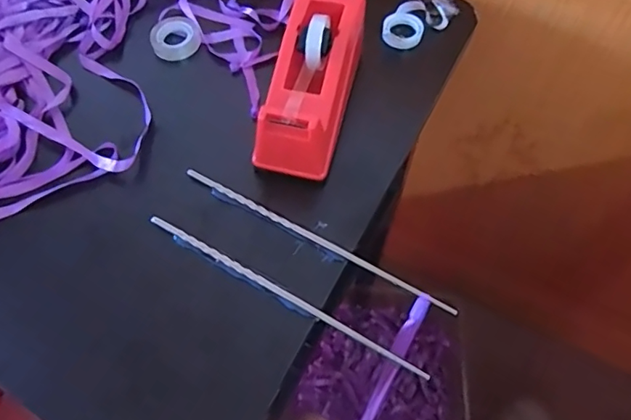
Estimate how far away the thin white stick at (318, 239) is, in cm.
39.6
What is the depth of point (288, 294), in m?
0.380
